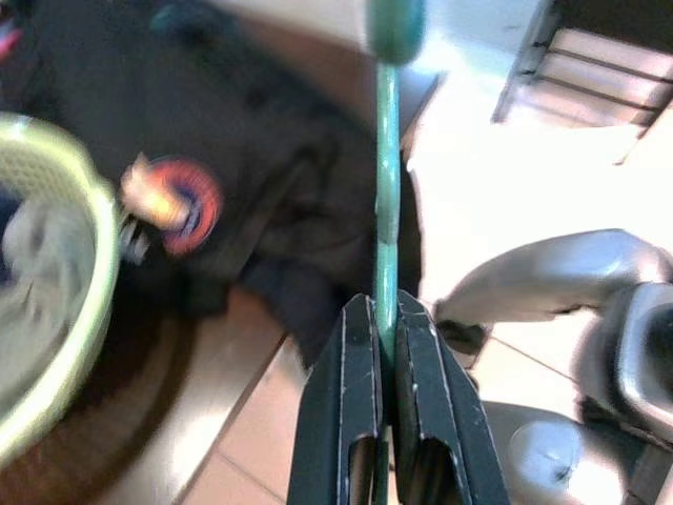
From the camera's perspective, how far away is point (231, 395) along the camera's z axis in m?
0.33

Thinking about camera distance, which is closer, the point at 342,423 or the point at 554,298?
the point at 342,423

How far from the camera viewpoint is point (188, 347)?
1.115ft

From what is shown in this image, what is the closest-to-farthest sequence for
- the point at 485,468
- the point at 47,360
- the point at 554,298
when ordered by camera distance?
the point at 485,468
the point at 47,360
the point at 554,298

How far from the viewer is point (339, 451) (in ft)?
0.21

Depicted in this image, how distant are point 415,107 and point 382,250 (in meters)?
0.40

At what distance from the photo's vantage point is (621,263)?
0.39 m

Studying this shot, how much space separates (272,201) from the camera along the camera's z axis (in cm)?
34.2

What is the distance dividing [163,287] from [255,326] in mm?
81

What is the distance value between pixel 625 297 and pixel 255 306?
0.30 m

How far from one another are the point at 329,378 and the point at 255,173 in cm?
28.5

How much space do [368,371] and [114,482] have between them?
1.003ft

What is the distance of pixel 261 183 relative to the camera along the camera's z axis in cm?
34.1

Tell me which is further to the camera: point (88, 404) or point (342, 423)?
point (88, 404)

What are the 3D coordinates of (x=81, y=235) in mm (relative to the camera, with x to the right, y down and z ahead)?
(-194, -14, 324)

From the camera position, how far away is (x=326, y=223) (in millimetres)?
349

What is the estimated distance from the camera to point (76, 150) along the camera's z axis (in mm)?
326

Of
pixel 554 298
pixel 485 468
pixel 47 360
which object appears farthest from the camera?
pixel 554 298

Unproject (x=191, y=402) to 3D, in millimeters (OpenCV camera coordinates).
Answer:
(-110, 112, 323)

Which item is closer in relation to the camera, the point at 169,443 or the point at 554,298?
the point at 169,443

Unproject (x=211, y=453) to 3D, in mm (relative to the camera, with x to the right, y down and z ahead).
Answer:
(-92, 145, 311)

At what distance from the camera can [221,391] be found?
0.33 m

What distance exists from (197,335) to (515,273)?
1.168 ft
